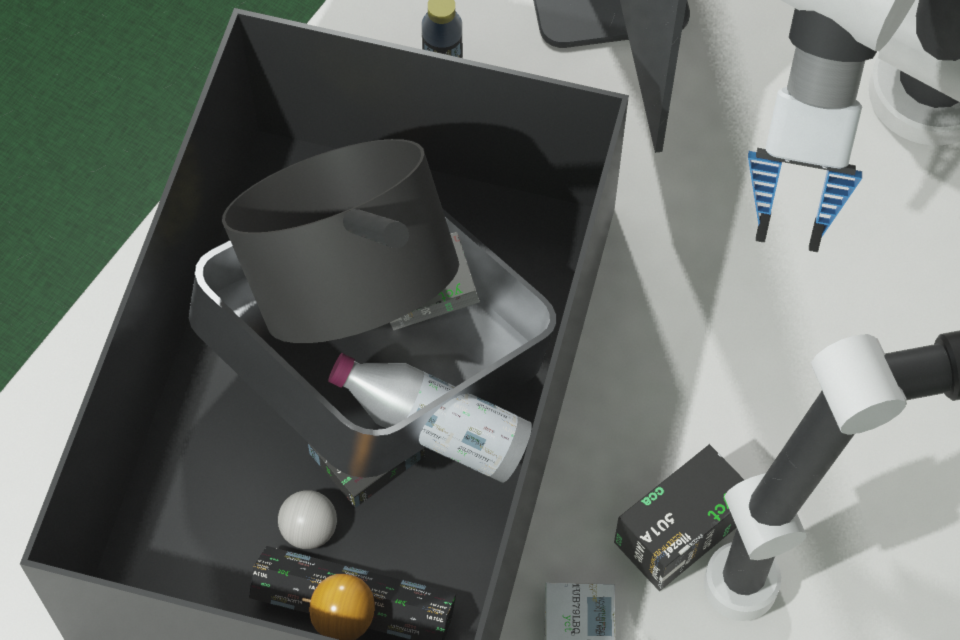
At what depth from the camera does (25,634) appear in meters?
1.921

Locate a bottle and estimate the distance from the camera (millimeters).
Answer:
(449, 426), 1872 millimeters

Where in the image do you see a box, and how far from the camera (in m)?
(390, 594), 1.887 m

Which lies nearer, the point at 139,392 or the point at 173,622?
the point at 173,622

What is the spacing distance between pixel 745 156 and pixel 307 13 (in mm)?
1221

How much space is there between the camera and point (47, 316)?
295.7 centimetres

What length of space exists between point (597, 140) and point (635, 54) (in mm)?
144

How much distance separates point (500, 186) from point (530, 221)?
5.3cm

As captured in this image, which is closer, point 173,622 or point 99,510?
point 173,622

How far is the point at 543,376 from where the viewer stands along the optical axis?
2.042m

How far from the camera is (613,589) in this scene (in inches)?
75.29

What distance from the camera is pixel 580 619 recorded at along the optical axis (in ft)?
6.230

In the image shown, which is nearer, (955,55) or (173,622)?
(173,622)

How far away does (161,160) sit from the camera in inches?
121.20

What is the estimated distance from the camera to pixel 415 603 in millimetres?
1879

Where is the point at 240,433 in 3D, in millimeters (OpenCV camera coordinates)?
(-240, 114, 2013)

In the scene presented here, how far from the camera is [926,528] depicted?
1.972 metres

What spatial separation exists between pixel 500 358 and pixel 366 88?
0.308 meters

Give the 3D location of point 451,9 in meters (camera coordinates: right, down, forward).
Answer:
(-0.030, -0.327, 2.111)
